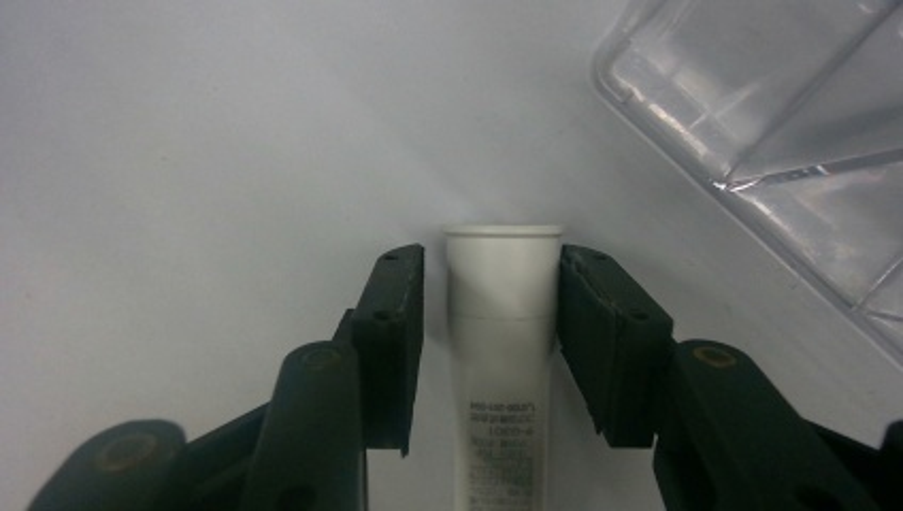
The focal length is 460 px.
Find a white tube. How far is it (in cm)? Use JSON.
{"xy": [503, 256], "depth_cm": 7.7}
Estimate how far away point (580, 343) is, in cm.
8.1
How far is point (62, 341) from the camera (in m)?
0.129
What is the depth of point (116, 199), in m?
0.124
